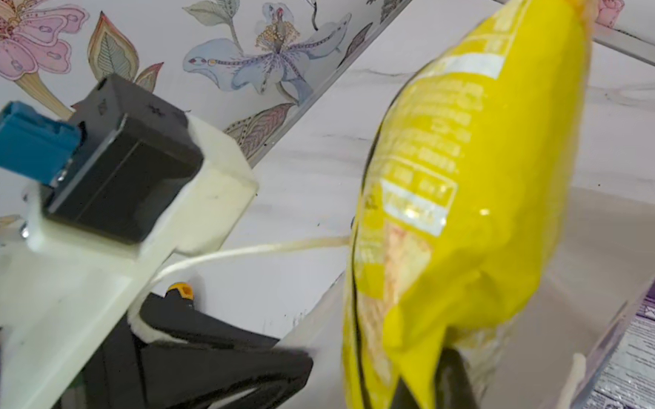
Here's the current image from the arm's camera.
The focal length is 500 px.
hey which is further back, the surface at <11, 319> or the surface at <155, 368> surface at <155, 368>
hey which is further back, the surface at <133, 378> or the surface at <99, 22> surface at <99, 22>
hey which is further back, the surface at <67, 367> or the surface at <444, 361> surface at <67, 367>
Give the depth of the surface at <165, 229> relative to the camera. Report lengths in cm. 15.2
